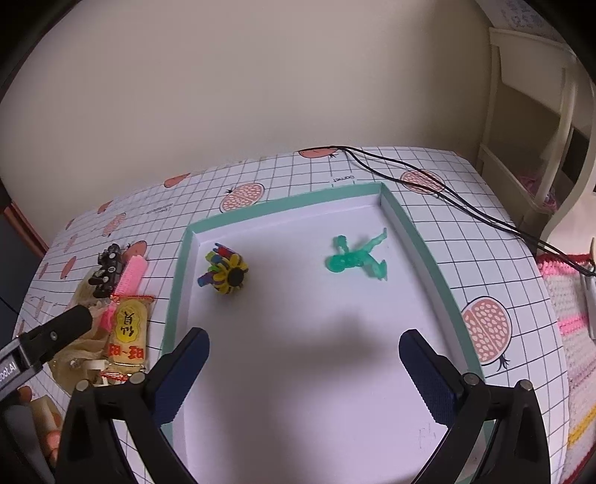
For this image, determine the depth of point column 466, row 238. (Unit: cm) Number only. 20.8
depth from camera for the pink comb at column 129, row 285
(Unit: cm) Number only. 22.3
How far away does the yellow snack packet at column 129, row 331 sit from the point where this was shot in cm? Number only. 17.3
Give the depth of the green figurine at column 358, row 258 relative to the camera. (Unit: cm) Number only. 19.3
